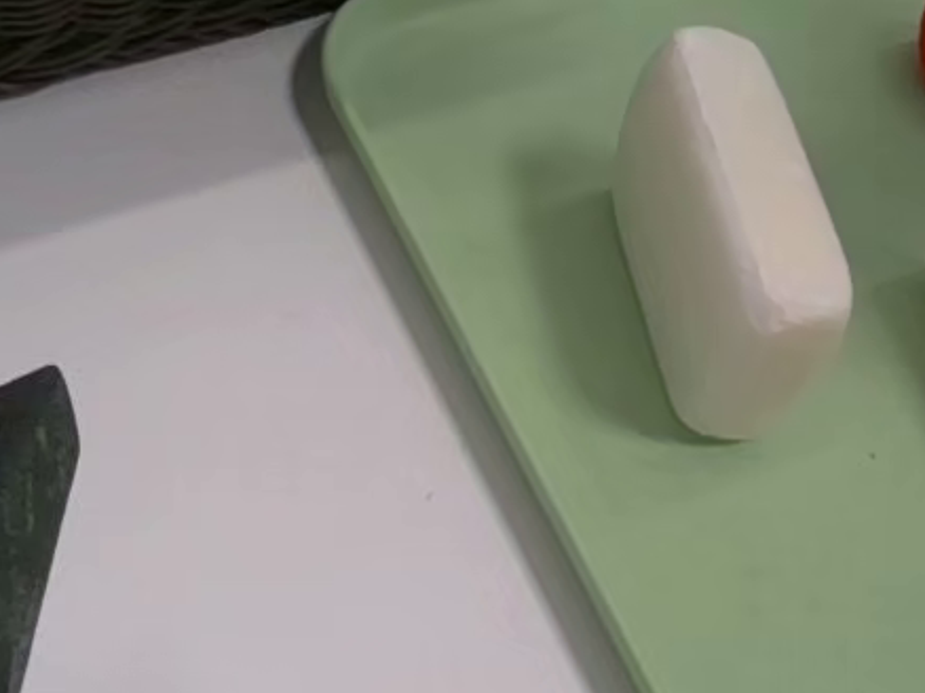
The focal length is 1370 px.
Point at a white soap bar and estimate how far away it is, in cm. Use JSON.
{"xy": [729, 233], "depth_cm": 29.9}
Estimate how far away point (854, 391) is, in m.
0.35
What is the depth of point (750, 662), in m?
0.31
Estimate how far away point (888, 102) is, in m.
0.40
